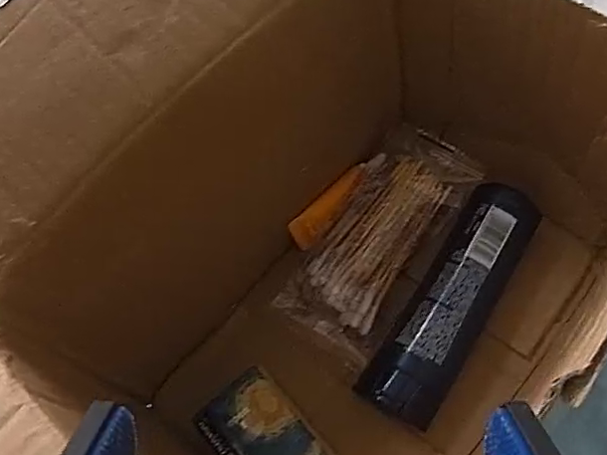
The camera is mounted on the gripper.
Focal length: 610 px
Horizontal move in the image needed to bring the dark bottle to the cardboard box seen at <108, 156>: left.
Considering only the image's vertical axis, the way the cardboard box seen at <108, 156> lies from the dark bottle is up.
